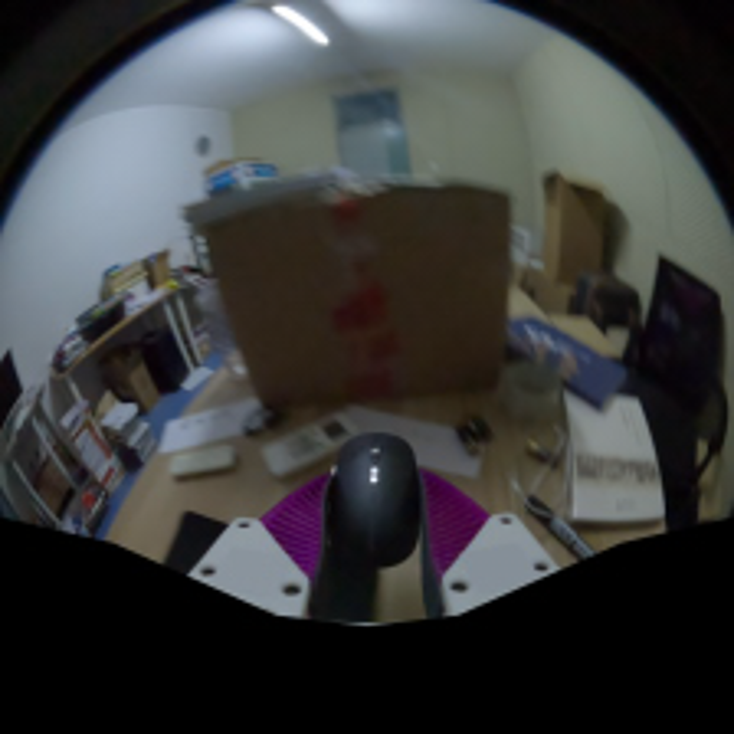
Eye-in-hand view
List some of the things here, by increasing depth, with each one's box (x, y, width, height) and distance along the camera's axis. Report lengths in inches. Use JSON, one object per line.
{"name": "purple ribbed mat", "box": [262, 469, 226, 111], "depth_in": 3.9}
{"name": "cardboard box", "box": [193, 184, 318, 222], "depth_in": 13.8}
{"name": "white paper sheet", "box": [344, 406, 138, 72], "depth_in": 14.1}
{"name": "white remote control", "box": [170, 446, 66, 32], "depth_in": 14.3}
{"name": "white remote control", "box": [262, 413, 95, 65], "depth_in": 14.6}
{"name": "blue book", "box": [508, 318, 118, 92], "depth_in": 15.2}
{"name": "white paper sheet", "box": [161, 400, 101, 52], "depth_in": 16.9}
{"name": "cardboard box", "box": [544, 174, 62, 111], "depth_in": 50.6}
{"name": "cardboard box", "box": [521, 269, 56, 46], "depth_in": 67.9}
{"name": "cardboard box", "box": [144, 249, 26, 39], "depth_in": 73.6}
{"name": "white paper sheet", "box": [180, 367, 33, 23], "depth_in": 82.9}

